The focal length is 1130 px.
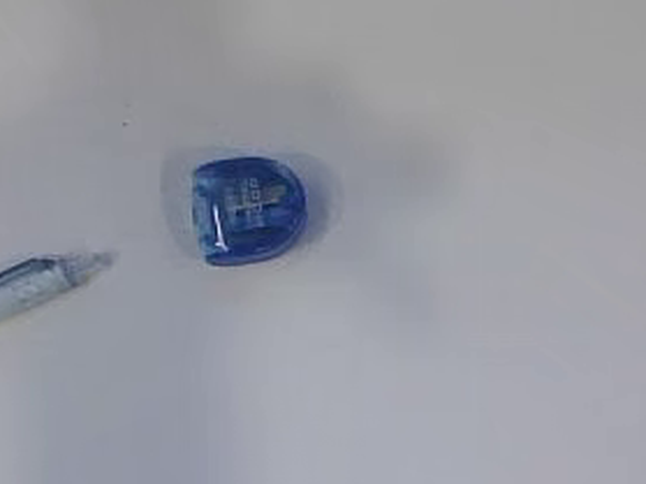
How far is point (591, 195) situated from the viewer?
0.420 m

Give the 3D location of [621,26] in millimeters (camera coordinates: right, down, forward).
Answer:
(114, -82, 433)

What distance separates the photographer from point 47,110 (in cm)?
42.8

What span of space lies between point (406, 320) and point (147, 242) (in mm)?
98

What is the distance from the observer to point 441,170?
423 millimetres

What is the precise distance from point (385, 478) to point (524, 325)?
0.075 meters

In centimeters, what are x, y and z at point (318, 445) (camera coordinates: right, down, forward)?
(-0.2, 7.3, 40.2)

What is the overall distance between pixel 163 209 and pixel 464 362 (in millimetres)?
123

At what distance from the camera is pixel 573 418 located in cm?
40.3

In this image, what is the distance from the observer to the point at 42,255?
0.416 m

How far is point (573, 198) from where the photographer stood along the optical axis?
0.420m

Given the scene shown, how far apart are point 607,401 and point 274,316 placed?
125 mm

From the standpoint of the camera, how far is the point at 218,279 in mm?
415

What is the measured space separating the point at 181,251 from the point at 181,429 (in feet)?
0.211

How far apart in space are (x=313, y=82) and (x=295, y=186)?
48 mm

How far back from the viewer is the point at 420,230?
0.418 metres

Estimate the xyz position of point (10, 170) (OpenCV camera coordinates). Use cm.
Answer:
(-11.3, -2.6, 42.3)

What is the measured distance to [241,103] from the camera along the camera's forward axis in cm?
42.8
